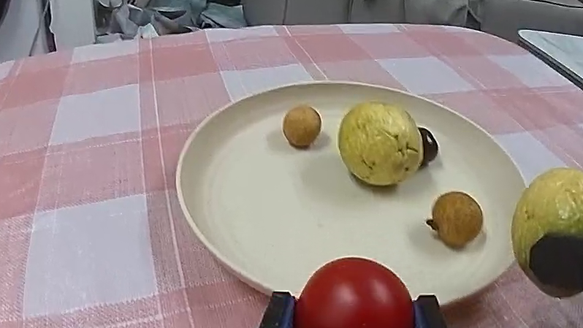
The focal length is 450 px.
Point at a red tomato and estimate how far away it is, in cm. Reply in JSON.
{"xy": [355, 310], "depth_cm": 10.7}
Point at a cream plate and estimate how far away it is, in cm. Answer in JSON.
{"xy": [274, 211], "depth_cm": 24.0}
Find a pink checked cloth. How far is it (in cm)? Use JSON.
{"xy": [22, 271], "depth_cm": 18.3}
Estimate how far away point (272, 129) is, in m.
0.293
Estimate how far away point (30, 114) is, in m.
0.291
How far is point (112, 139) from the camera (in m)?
0.280
